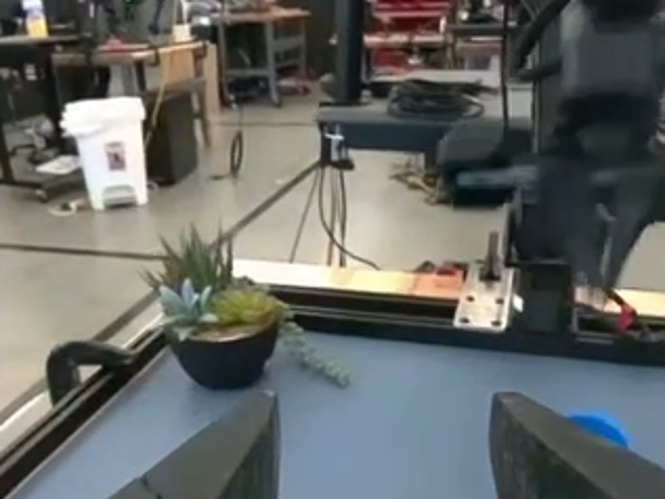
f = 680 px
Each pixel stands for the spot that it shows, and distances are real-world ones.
[request] how far apart pixel (103, 254) and pixel (131, 162)
[reply] 2.8 feet.
[request] how far apart pixel (93, 275) and pixel (387, 326)
[reply] 9.2 feet.
[request] how far apart pixel (5, 254) and pixel (301, 252)
[reply] 5.2 feet.
[request] Pixel (93, 275) vs pixel (51, 17), which is nearer the lens?
[reply] Pixel (93, 275).
[request] Please identify which of pixel (103, 254) and pixel (387, 326) is nearest the camera.
[reply] Pixel (387, 326).
[request] Which is closest to the camera between pixel (131, 162) and pixel (301, 252)?
[reply] Pixel (301, 252).
